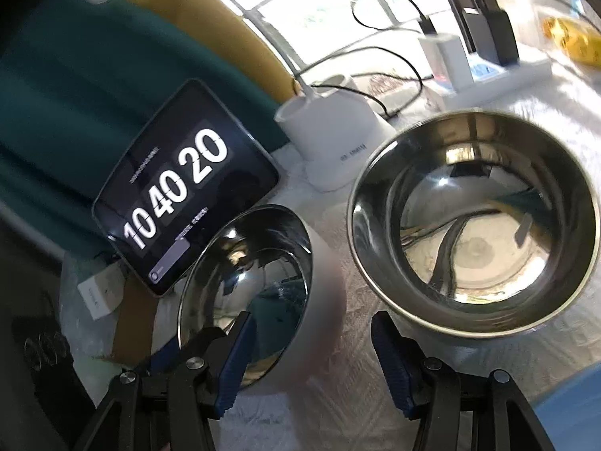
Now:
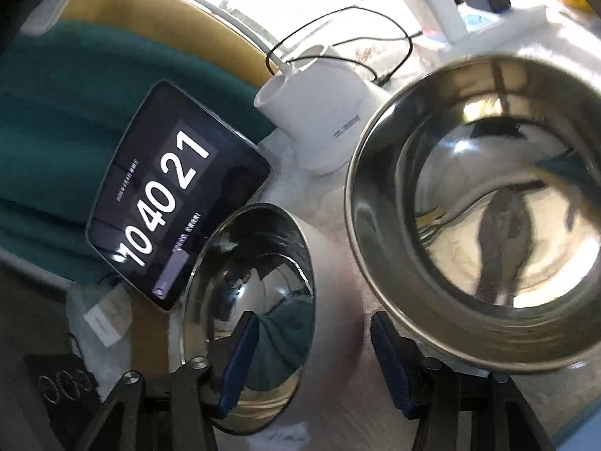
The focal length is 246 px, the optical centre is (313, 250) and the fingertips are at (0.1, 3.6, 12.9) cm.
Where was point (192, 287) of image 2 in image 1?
[195, 273]
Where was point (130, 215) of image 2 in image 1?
[140, 199]
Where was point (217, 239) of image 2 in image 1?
[226, 231]
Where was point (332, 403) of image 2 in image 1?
[310, 389]
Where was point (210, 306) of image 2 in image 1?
[210, 290]
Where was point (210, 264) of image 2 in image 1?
[216, 252]
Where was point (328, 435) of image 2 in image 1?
[304, 419]
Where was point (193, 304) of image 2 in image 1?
[194, 290]
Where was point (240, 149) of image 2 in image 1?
[255, 156]
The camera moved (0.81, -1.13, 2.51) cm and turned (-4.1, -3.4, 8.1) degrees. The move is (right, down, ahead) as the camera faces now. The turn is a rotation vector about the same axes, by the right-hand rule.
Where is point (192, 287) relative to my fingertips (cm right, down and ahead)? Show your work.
Same point in image 1: (195, 273)
Lens distortion: too large to triangulate
Estimated depth ~ 15.5 cm
Right of the camera ~ -8.4 cm
Down from the camera ~ 2.6 cm
From the fingertips = (right, down, depth) - fingertips = (-8.4, 2.6, 15.5) - (0.1, 3.6, 12.9) = (-8.5, -1.0, 2.6) cm
Between the fingers? no
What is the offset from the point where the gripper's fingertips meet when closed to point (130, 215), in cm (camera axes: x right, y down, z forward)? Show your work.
Same point in image 1: (140, 199)
Lens distortion: too large to triangulate
Estimated depth ~ 23.8 cm
Right of the camera ~ -22.5 cm
Down from the camera ~ -4.2 cm
From the fingertips = (right, down, depth) - fingertips = (-22.5, -4.2, 23.8) - (0.1, 3.6, 12.9) = (-22.6, -7.8, 10.9) cm
Between the fingers? no
